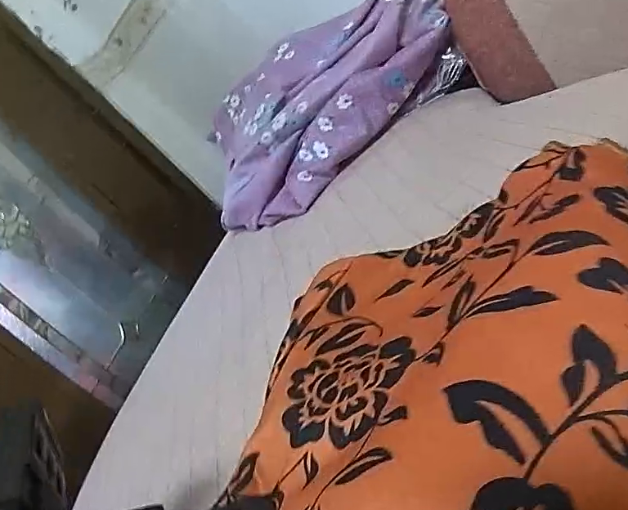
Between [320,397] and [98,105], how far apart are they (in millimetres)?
1177

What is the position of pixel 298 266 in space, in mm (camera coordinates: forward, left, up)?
(569, 17, -13)

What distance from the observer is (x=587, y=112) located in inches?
16.56

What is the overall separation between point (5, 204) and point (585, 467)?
1.18m

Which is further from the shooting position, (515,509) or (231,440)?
(231,440)

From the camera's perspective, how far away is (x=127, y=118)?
4.001 ft

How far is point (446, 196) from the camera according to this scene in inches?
17.88

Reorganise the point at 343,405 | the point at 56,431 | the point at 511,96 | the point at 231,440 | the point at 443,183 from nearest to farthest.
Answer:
the point at 343,405
the point at 231,440
the point at 443,183
the point at 511,96
the point at 56,431

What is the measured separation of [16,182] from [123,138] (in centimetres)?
29.4

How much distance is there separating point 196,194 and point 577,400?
124.7 cm

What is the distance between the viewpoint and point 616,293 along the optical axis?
163mm

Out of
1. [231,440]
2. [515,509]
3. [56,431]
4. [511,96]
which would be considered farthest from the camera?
[56,431]

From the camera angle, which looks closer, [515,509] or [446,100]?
[515,509]

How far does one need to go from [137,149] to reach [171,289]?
376mm

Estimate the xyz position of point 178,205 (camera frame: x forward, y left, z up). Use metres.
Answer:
(1.269, 0.347, 0.139)

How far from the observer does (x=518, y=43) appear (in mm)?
530

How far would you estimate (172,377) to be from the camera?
61.0 cm

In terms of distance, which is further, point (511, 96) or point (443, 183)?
point (511, 96)

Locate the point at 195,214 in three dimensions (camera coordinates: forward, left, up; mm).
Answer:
(1292, 306, 115)

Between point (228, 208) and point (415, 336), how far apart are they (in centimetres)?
58.1

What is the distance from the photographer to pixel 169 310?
118.6 centimetres

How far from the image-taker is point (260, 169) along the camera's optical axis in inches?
28.91

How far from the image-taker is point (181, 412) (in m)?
0.51
